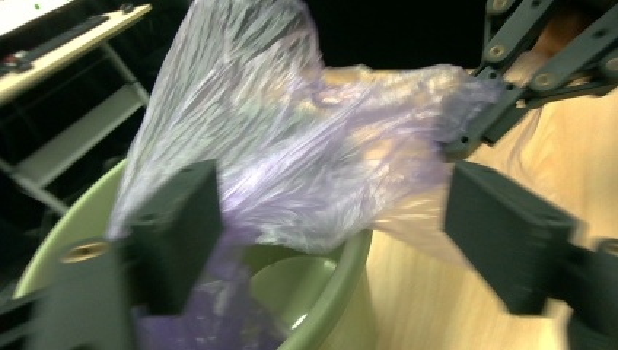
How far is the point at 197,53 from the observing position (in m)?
0.13

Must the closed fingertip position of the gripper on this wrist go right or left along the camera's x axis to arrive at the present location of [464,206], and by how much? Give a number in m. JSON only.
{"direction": "right", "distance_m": 0.033}

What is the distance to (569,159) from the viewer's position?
35.8 centimetres

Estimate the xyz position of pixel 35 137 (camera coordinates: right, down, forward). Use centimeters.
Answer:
(-145.5, -19.5, 167.3)

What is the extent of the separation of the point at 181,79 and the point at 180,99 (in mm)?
11

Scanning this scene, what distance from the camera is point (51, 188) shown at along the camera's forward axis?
5.846 feet

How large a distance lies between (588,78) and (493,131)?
50mm

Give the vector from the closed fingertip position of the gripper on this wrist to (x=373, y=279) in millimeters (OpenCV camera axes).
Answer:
(59, 103, 217)

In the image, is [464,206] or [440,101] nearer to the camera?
[464,206]

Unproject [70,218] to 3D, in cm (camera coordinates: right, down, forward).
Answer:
(-16.7, 3.1, 22.0)

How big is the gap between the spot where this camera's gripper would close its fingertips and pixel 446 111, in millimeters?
52

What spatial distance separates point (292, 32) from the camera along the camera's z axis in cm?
14.7

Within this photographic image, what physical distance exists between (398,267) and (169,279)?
30.0 centimetres

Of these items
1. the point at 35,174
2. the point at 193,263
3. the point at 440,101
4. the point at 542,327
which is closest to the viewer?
the point at 193,263

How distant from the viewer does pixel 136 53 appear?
6.768 feet

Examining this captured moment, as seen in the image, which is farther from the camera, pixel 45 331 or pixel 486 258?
pixel 486 258

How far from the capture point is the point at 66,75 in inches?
68.46

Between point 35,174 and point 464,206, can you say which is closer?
point 464,206

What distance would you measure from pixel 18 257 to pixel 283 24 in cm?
189.3

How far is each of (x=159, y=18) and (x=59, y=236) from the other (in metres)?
2.34

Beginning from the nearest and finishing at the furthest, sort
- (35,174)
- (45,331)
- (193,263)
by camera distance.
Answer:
(45,331) → (193,263) → (35,174)

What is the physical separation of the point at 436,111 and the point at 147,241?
105mm

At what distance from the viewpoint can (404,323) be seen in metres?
0.29

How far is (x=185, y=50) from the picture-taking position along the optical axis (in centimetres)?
13.5

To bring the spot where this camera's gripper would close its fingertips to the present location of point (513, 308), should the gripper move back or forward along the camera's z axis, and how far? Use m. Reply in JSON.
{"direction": "back", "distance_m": 0.040}

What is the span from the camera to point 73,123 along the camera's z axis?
1813 mm

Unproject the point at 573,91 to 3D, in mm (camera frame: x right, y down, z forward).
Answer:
(107, -33, 126)
